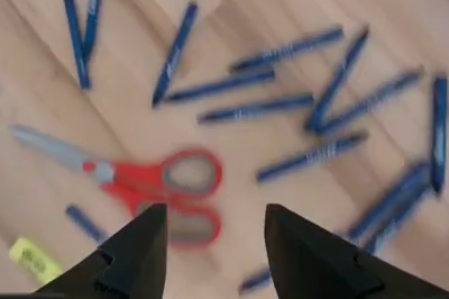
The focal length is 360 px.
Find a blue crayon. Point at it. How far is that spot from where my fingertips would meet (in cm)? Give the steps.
Where the fingertips would meet: at (220, 217), depth ~ 10.9 cm
Blue crayon: at (314, 41), depth ~ 27.1 cm
Forward = object depth - fingertip depth = 27.1 - 10.9 = 16.2 cm
Right of the fingertips ~ 8.7 cm
Down from the fingertips ~ -10.4 cm
Total distance = sqrt(forward**2 + right**2 + down**2) = sqrt(16.2**2 + 8.7**2 + (-10.4)**2) = 21.1 cm
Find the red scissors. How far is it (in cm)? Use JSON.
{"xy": [177, 181], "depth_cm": 28.9}
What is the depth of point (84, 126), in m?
0.301
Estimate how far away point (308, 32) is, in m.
0.274
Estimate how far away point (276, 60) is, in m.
0.277
